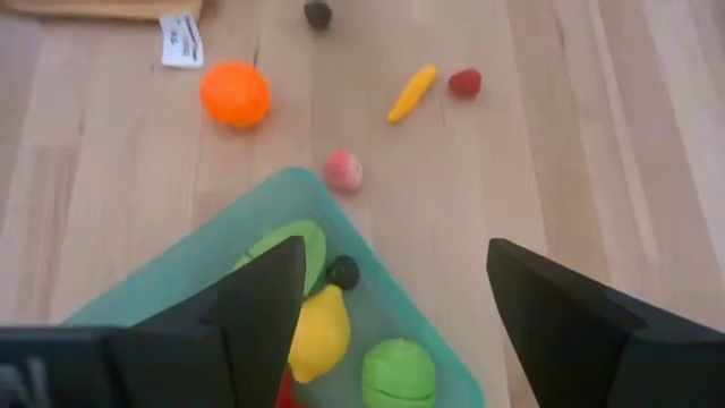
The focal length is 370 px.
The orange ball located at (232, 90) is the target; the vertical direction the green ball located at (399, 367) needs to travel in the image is up.
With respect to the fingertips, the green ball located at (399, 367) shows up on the right side of the frame.
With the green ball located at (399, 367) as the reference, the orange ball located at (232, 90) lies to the left in the picture.
